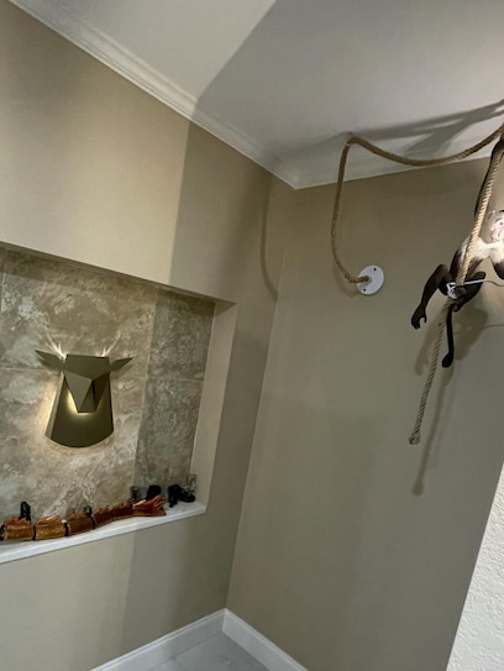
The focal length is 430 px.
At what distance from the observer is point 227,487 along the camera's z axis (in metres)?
1.94

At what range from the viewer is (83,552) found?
4.66 ft

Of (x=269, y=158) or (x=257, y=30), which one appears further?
(x=269, y=158)

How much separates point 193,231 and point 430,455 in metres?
1.16

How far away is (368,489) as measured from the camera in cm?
161

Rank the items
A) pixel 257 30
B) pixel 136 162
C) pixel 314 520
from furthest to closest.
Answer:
pixel 314 520 > pixel 136 162 > pixel 257 30

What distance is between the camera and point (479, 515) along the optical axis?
1.36 meters

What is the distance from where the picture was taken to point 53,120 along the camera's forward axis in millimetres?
1252

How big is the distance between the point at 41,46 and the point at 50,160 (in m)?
0.26

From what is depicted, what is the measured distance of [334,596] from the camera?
1.64 m

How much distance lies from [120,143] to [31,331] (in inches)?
25.2

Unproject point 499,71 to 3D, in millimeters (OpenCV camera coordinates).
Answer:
(611, -634, 1252)

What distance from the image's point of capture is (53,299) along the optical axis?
4.65 feet

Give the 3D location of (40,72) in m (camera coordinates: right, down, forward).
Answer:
(-0.56, -0.66, 1.22)

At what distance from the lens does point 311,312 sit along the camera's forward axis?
191cm

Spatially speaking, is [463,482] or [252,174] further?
[252,174]

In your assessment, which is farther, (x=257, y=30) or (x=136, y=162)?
(x=136, y=162)

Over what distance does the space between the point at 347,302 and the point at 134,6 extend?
1129mm

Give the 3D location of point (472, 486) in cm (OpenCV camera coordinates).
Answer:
(72, 51, 139)

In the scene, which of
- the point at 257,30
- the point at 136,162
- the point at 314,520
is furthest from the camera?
the point at 314,520

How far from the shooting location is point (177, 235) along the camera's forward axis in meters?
1.59

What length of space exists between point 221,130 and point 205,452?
4.18ft

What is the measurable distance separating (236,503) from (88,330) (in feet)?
3.57
